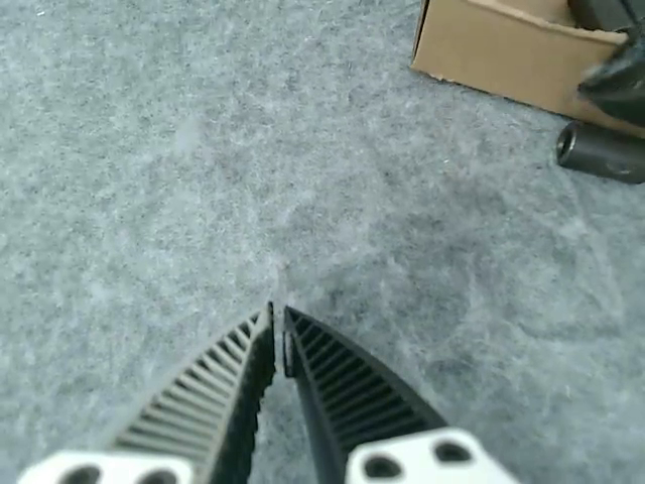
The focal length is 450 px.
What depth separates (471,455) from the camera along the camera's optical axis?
7.4cm

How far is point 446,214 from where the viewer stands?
166 millimetres

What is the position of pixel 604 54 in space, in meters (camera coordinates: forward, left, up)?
(0.158, -0.098, 0.066)

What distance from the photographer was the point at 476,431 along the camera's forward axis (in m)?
0.14

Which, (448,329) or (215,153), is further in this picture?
(215,153)

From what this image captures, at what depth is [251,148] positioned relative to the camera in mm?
181

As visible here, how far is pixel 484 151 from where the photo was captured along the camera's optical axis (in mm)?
175

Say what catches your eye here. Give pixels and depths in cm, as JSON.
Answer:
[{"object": "worktop", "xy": [202, 151], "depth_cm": 18.2}]

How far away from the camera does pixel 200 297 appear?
0.16 m

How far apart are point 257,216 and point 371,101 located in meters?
0.07

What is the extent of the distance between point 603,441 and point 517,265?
0.192 feet

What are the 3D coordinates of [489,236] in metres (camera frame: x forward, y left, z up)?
(0.162, -0.060, 0.003)

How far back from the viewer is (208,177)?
17.8cm

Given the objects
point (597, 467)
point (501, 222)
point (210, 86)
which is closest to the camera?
point (597, 467)

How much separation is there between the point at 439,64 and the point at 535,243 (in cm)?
8.1

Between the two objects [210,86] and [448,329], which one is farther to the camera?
[210,86]

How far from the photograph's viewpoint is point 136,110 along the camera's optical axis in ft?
0.62

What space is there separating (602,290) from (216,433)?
133 mm
